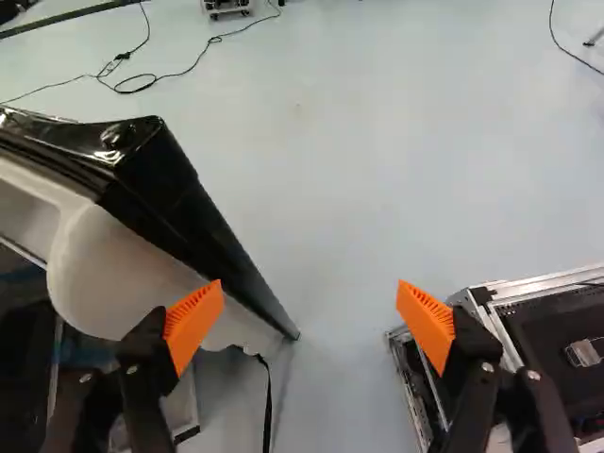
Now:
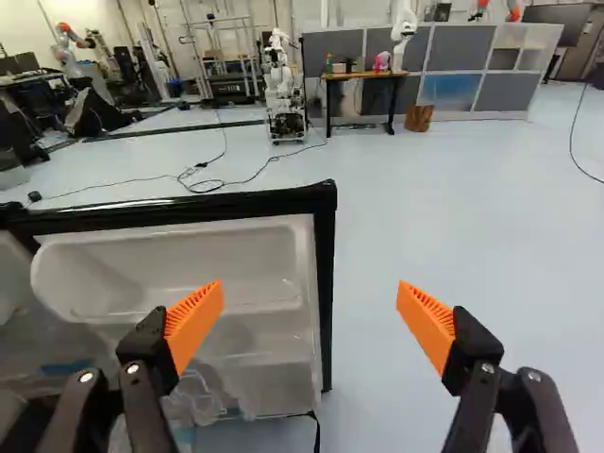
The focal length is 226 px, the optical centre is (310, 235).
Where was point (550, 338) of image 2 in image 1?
[496, 205]
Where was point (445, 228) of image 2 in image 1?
[415, 112]
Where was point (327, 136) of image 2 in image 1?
[280, 4]
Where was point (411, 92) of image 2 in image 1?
out of view
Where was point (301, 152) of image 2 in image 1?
[249, 28]
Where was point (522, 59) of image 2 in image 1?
out of view
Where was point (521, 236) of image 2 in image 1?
[487, 115]
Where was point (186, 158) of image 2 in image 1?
[102, 49]
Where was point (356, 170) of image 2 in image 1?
[319, 48]
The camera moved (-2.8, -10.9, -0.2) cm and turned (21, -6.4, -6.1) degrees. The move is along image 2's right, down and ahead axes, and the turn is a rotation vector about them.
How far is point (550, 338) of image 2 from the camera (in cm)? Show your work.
In image 1: (496, 205)
Lens distortion: too large to triangulate
Depth ≈ 91.9 cm
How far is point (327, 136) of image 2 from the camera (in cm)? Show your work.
In image 1: (280, 4)
Lens distortion: small
Without the rotation = (280, 4) rotated by (-21, 6.4, 6.1) degrees = (325, 131)
Shift in y = 131 - 136 = -5 px, too small to triangulate
Depth ≈ 316.2 cm
